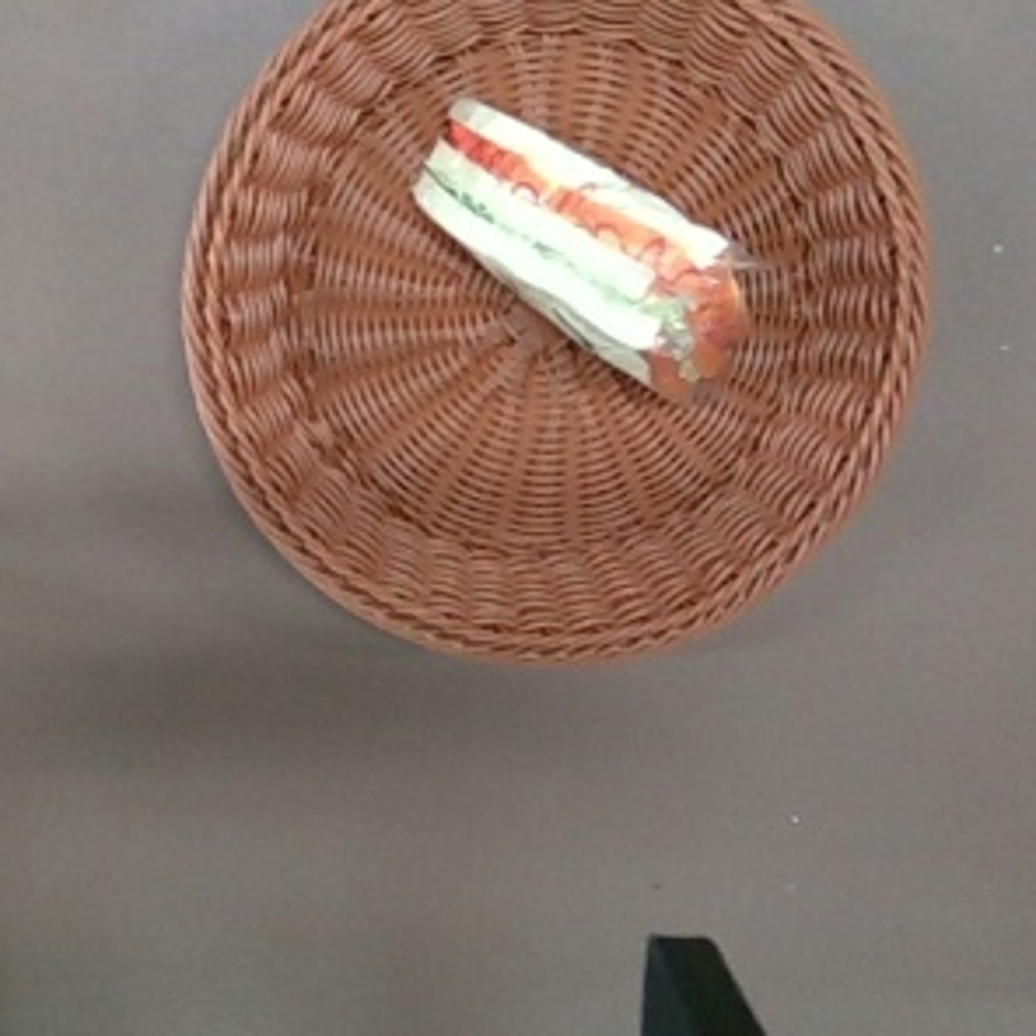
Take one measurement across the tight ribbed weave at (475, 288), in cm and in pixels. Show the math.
Actual span ≈ 29.2 cm
Endpoints: (183, 288), (925, 288)
Span in pixels = 925 − 183 = 742 px
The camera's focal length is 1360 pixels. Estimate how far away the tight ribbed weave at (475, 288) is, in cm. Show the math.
Depth = focal length × actual span ÷ span in pixels = 1360 × 29.2 ÷ 742 = 53.5 cm
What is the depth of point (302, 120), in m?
0.539
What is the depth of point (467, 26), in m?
0.540
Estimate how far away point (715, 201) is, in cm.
56.5
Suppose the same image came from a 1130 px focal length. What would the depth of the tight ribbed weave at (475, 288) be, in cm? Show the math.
Depth = focal length × actual span ÷ span in pixels = 1130 × 29.2 ÷ 742 = 44.5 cm
